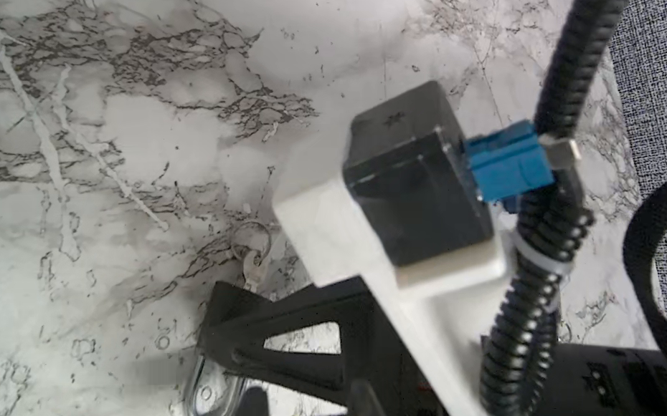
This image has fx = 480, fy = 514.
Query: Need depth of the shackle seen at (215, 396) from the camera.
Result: 0.231m.
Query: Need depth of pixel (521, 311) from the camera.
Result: 0.126m.
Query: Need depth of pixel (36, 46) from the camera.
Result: 0.187m.
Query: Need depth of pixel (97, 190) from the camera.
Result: 0.200m.
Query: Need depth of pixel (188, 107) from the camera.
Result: 0.232m.
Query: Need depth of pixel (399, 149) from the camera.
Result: 0.106m.
